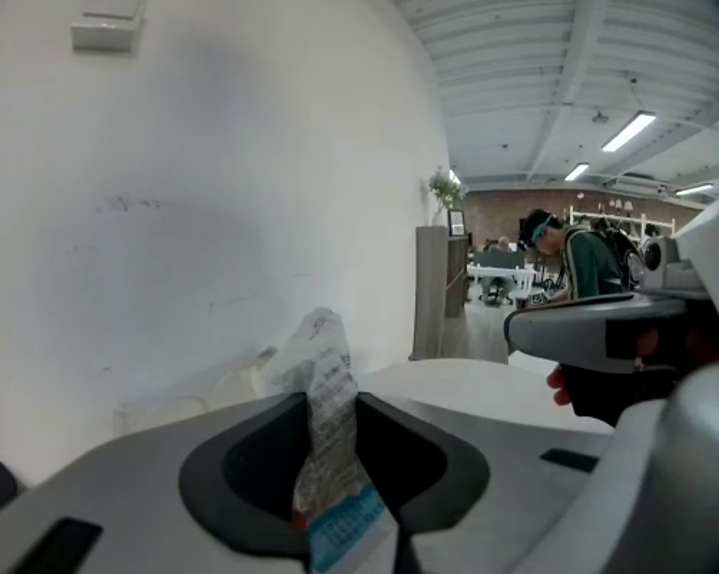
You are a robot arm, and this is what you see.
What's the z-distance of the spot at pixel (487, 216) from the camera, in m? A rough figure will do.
5.04 metres.
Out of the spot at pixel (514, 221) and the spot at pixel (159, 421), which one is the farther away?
The spot at pixel (514, 221).
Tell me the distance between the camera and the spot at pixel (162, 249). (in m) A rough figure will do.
0.20 metres.
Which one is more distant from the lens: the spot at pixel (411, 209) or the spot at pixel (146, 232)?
The spot at pixel (411, 209).
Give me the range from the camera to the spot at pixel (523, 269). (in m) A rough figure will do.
2.97 metres.
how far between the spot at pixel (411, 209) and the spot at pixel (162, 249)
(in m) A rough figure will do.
0.86 metres.
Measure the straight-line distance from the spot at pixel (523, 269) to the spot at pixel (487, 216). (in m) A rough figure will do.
2.66 metres.
